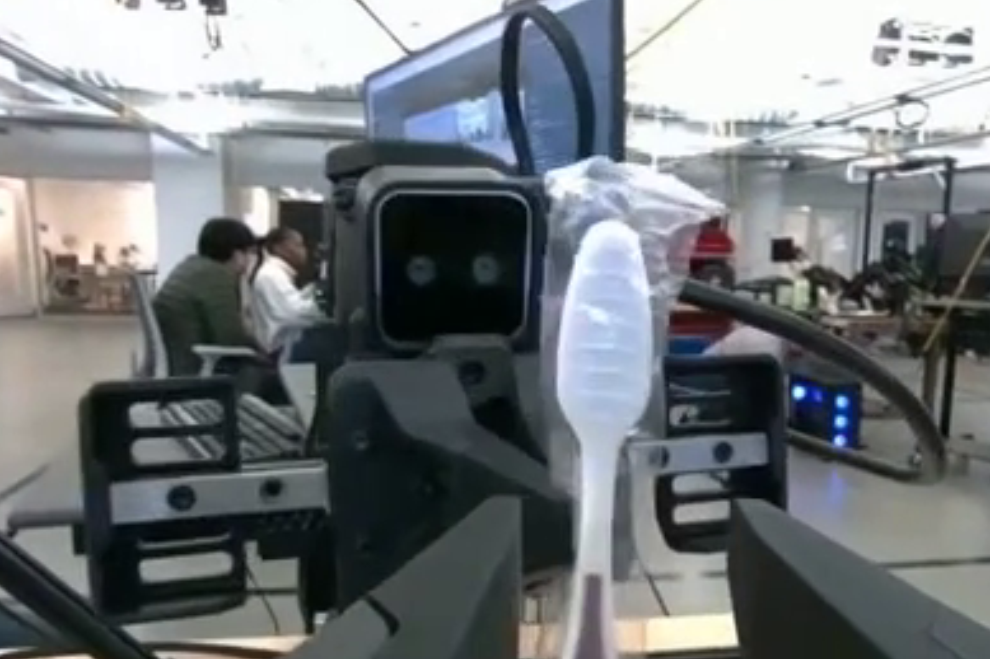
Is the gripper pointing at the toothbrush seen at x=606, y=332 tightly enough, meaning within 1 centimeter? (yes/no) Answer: No.
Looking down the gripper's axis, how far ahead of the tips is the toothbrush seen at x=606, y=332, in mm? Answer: 14 millimeters.
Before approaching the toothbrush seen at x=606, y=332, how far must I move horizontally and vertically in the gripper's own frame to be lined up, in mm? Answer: 2 millimeters to the left; 23 millimeters up.
